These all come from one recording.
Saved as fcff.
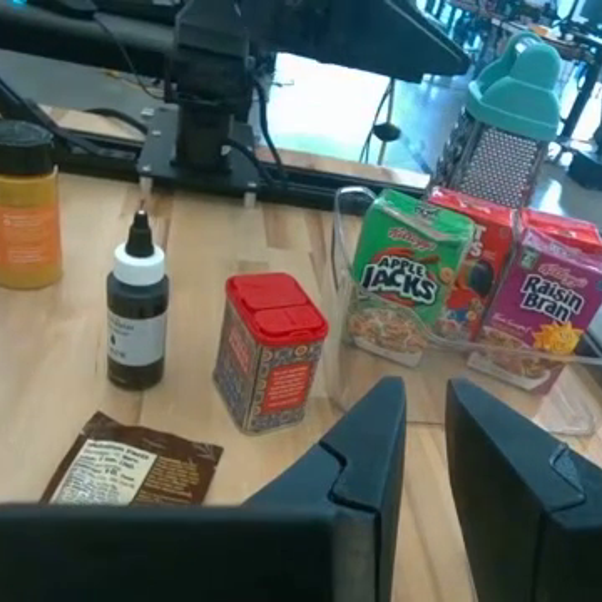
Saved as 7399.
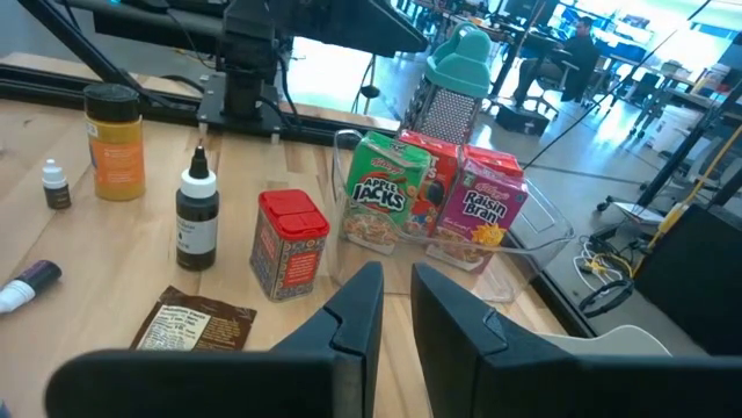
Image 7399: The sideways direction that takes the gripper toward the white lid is left.
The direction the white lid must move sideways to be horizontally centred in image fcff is right.
